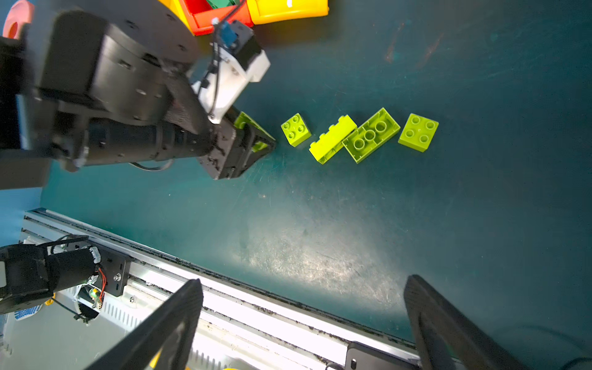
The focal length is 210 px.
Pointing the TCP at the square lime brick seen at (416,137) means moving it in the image up.
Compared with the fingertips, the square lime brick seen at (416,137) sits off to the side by 13.9cm right.
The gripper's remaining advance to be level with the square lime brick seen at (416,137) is 18.0cm.
